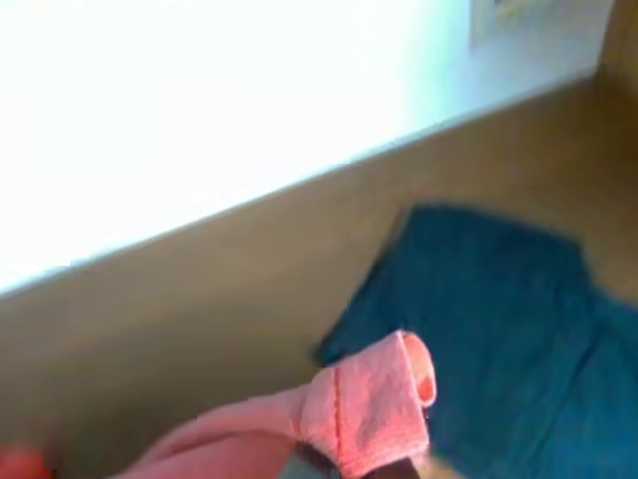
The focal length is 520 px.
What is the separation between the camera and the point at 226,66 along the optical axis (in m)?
0.621

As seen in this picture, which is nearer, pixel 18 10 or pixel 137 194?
pixel 18 10

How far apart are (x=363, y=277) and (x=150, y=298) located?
0.986ft

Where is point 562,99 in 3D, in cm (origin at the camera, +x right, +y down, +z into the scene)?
(37.2, -21.4, 76.9)

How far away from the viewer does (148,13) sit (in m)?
0.552

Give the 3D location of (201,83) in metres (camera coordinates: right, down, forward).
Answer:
(-0.141, -0.188, 0.631)

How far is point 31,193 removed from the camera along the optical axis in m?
0.687

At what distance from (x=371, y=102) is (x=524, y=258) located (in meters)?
0.297

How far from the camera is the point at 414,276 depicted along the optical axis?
2.141ft

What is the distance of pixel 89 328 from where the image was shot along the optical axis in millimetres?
726

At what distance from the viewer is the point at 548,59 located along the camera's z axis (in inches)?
29.32

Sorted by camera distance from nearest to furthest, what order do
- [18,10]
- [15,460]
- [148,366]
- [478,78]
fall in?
[18,10] < [15,460] < [148,366] < [478,78]

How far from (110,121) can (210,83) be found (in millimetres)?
130

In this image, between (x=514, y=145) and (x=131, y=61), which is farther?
(x=514, y=145)

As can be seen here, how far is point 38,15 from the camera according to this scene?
0.528 m

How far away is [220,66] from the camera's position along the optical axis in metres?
0.620

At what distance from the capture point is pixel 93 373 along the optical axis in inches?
26.97

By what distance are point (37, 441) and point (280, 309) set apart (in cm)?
33.8

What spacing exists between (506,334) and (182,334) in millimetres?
408

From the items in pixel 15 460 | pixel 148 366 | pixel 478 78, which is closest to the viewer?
pixel 15 460

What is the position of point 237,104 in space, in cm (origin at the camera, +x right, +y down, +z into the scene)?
(-10.2, -17.2, 66.6)

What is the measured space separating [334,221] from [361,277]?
0.336 feet

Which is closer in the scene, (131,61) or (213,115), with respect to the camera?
(131,61)
